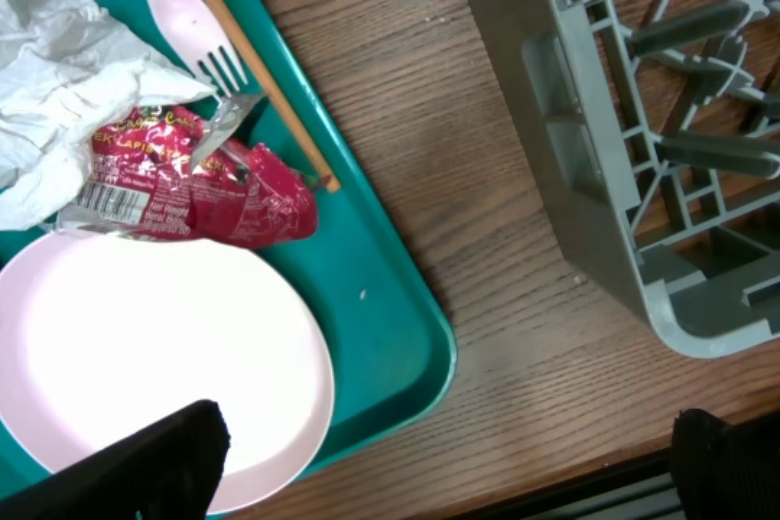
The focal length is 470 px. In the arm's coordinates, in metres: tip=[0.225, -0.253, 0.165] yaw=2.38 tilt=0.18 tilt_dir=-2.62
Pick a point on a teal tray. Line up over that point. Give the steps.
Teal tray: pixel (399, 295)
Spot straight below the gripper: (433, 235)
Offset right in the image ~ -0.019 m
Offset up in the image ~ -0.035 m
Image right, in the arm's axes = (cos(yaw), sin(yaw)) = (cos(2.38), sin(2.38)) = (-0.724, 0.690)
Image up, in the arm's axes = (-sin(yaw), cos(yaw)) = (-0.690, -0.724)
Move = offset right * image right + offset up * image up = -0.019 * (-0.724, 0.690) + (-0.035) * (-0.690, -0.724) = (0.038, 0.012) m
Target = tip + move = (0.225, -0.253) + (0.038, 0.012) = (0.263, -0.241) m
Length of the move = sqrt(0.038**2 + 0.012**2) = 0.040 m
Lined up to begin with (within 0.02 m)? 0.040 >= 0.02, so no
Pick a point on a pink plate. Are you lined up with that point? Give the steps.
Pink plate: pixel (146, 360)
Spot straight below the gripper: (433, 235)
Offset right in the image ~ -0.168 m
Offset up in the image ~ -0.075 m
Image right, in the arm's axes = (cos(yaw), sin(yaw)) = (cos(2.38), sin(2.38)) = (-0.724, 0.690)
Image up, in the arm's axes = (-sin(yaw), cos(yaw)) = (-0.690, -0.724)
Move = offset right * image right + offset up * image up = -0.168 * (-0.724, 0.690) + (-0.075) * (-0.690, -0.724) = (0.173, -0.062) m
Target = tip + move = (0.225, -0.253) + (0.173, -0.062) = (0.398, -0.315) m
Length of the move = sqrt(0.173**2 + (-0.062)**2) = 0.184 m
Lined up (within 0.02 m)? 0.184 >= 0.02, so no
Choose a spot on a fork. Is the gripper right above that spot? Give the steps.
Fork: pixel (204, 42)
Spot straight below the gripper: (433, 235)
Offset right in the image ~ -0.108 m
Offset up in the image ~ 0.096 m
Image right, in the arm's axes = (cos(yaw), sin(yaw)) = (cos(2.38), sin(2.38)) = (-0.724, 0.690)
Image up, in the arm's axes = (-sin(yaw), cos(yaw)) = (-0.690, -0.724)
Move = offset right * image right + offset up * image up = -0.108 * (-0.724, 0.690) + 0.096 * (-0.690, -0.724) = (0.012, -0.144) m
Target = tip + move = (0.225, -0.253) + (0.012, -0.144) = (0.237, -0.397) m
Length of the move = sqrt(0.012**2 + (-0.144)**2) = 0.144 m
Lined up (within 0.02 m)? 0.144 >= 0.02, so no
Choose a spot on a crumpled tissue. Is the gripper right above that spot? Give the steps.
Crumpled tissue: pixel (46, 100)
Spot straight below the gripper: (433, 235)
Offset right in the image ~ -0.161 m
Offset up in the image ~ 0.067 m
Image right, in the arm's axes = (cos(yaw), sin(yaw)) = (cos(2.38), sin(2.38)) = (-0.724, 0.690)
Image up, in the arm's axes = (-sin(yaw), cos(yaw)) = (-0.690, -0.724)
Move = offset right * image right + offset up * image up = -0.161 * (-0.724, 0.690) + 0.067 * (-0.690, -0.724) = (0.070, -0.160) m
Target = tip + move = (0.225, -0.253) + (0.070, -0.160) = (0.295, -0.413) m
Length of the move = sqrt(0.070**2 + (-0.160)**2) = 0.175 m
Lined up (within 0.02 m)? 0.175 >= 0.02, so no
